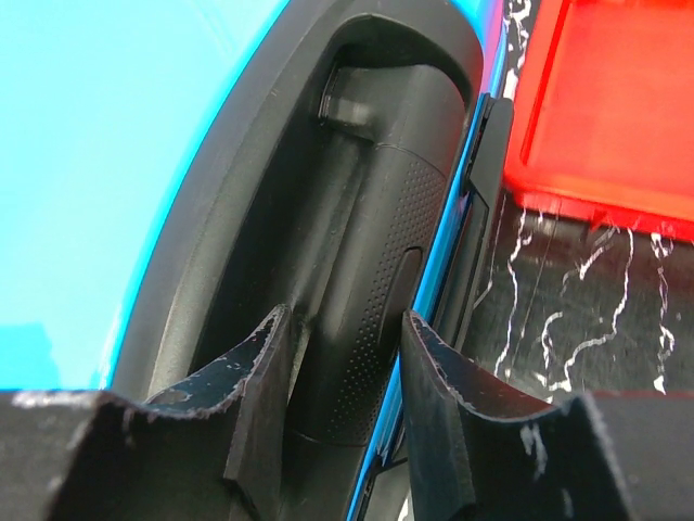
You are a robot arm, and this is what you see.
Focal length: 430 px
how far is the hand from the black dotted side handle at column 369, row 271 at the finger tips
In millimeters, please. Roughly 24 mm
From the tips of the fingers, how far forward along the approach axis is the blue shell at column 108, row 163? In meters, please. Roughly 0.052 m
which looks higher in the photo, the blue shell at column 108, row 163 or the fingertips The blue shell at column 108, row 163
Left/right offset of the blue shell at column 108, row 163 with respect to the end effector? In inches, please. Left 3.5 in
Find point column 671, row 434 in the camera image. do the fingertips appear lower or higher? Higher
